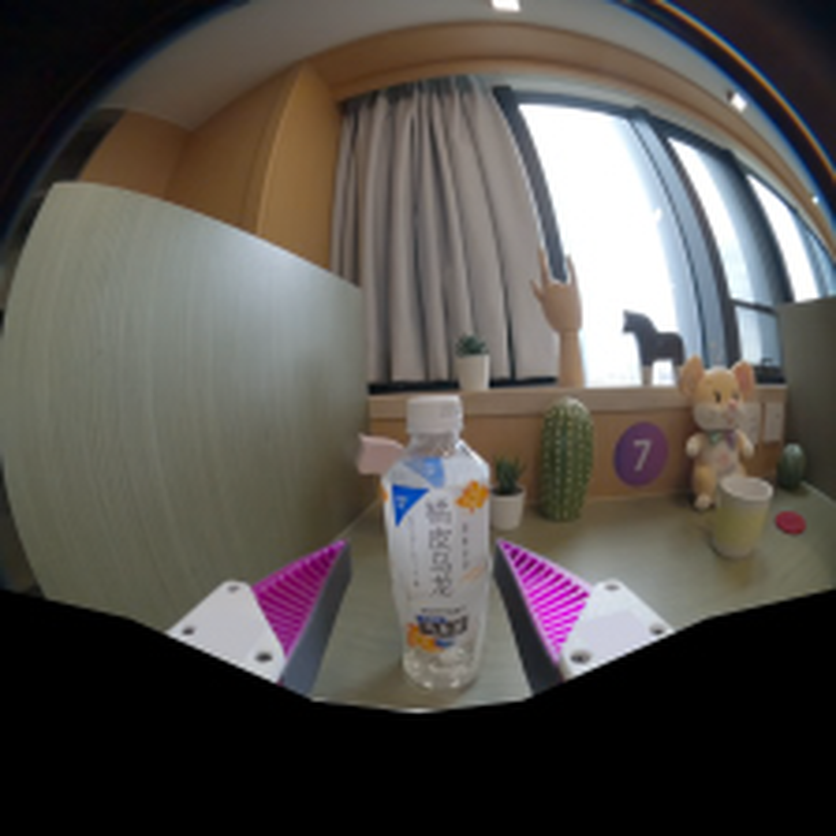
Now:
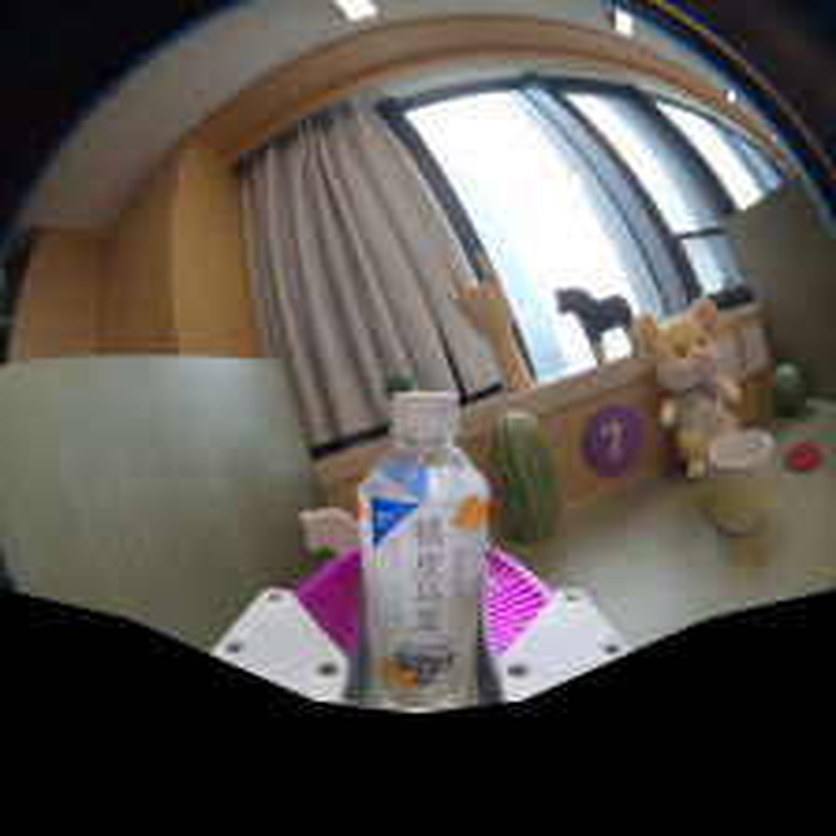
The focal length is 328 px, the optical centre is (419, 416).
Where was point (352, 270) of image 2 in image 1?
[440, 231]
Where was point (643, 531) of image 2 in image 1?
[653, 536]
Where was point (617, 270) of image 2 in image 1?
[670, 309]
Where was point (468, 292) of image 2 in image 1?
[551, 287]
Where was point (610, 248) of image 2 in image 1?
[669, 287]
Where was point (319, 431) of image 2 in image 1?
[370, 370]
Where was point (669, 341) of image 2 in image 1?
[710, 386]
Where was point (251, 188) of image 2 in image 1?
[354, 128]
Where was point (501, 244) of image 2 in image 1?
[577, 253]
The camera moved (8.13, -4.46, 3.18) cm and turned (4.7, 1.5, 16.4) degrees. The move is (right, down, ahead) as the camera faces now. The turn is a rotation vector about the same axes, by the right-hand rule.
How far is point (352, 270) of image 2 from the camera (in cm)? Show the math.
In image 1: (440, 231)
Lens distortion: too large to triangulate
Estimated depth ≈ 81.1 cm
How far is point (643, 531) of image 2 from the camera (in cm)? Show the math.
In image 1: (653, 536)
Lens distortion: too large to triangulate
Estimated depth ≈ 31.3 cm
